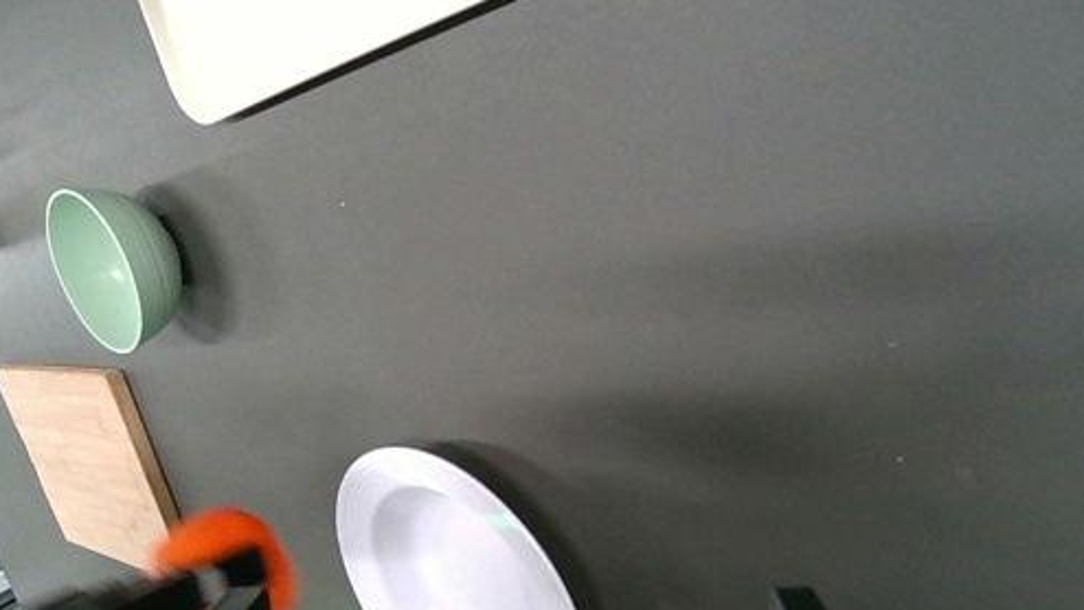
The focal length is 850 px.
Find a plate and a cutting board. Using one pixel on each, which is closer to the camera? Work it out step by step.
Plate: pixel (459, 593), depth ≈ 58.6 cm
Cutting board: pixel (80, 424), depth ≈ 90.7 cm
Compare the depths: 58.6 < 90.7
Closer to the camera: plate
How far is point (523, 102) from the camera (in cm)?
42.1
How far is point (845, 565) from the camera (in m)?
0.40
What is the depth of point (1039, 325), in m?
0.31
